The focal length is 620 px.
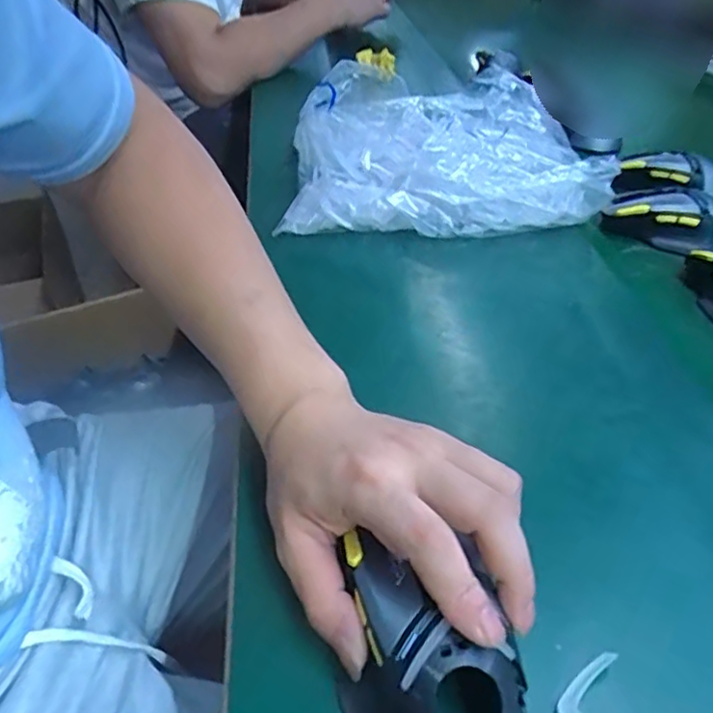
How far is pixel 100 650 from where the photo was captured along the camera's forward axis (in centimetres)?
37.4

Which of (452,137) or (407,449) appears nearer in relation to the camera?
(407,449)

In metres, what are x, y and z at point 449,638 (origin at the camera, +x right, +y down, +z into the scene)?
(0.037, 0.111, 0.244)

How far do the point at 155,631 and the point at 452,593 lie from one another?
0.30 metres

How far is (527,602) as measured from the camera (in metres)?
0.26

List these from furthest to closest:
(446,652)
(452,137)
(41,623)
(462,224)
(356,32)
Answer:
(356,32) → (452,137) → (462,224) → (41,623) → (446,652)

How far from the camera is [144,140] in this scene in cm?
38.4

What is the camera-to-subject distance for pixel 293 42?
112.8 centimetres

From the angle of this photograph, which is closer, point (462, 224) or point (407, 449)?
point (407, 449)

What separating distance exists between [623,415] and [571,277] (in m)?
0.17

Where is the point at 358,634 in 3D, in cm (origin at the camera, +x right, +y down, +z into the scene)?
(0.1, 11.8, 26.3)

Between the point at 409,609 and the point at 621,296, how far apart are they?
13.71 inches

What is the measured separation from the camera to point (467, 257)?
56.4 cm

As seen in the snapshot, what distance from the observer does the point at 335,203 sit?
0.57m

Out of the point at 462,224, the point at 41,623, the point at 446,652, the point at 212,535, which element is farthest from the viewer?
the point at 462,224

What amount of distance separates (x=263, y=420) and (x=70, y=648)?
0.18 metres

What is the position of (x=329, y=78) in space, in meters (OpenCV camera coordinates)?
(-0.027, -0.278, 0.621)

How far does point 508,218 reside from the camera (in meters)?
0.55

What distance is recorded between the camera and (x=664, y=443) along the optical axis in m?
0.37

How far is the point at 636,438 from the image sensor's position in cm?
37.2

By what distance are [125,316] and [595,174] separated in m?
0.82

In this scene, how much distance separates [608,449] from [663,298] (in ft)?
0.65

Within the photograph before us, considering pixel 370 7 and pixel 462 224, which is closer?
pixel 462 224
